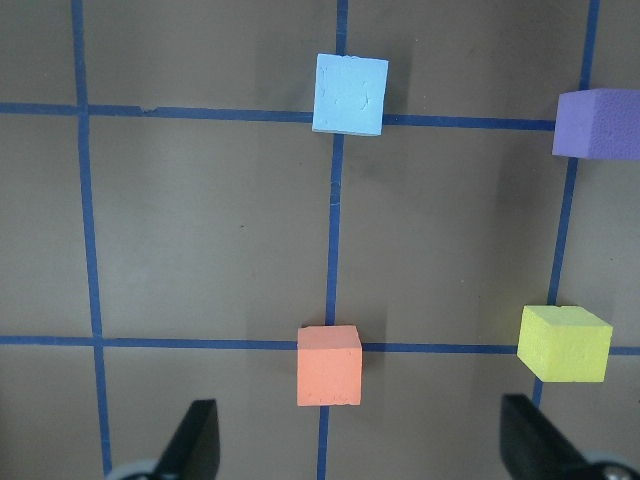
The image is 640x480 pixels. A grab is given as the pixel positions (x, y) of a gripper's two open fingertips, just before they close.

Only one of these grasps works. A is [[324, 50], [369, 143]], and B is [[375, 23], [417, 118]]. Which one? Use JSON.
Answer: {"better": "A", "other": "slips"}

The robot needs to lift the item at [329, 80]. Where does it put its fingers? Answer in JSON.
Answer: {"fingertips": [[302, 94], [390, 101]]}

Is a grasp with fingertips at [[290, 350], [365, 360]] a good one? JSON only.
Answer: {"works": true}

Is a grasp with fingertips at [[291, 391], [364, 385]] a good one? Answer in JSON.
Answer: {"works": true}

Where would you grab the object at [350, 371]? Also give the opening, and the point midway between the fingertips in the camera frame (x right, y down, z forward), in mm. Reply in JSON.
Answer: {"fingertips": [[288, 363], [367, 361]], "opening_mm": 80, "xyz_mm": [6, 123, 469]}

